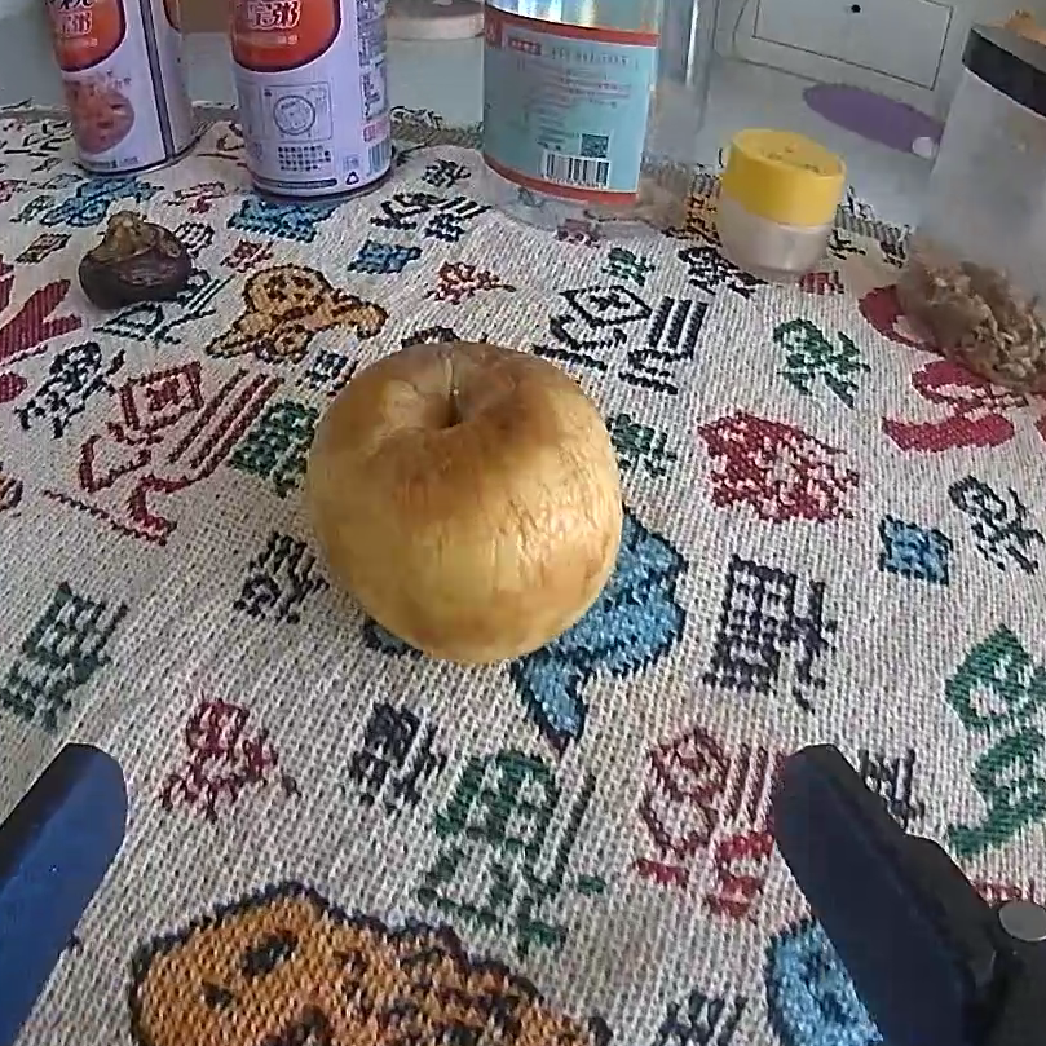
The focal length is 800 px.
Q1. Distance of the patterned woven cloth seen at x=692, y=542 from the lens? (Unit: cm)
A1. 19.2 centimeters

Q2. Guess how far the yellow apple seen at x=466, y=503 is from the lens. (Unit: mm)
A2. 139 millimeters

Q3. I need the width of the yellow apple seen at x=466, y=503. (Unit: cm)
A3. 6.1 centimeters

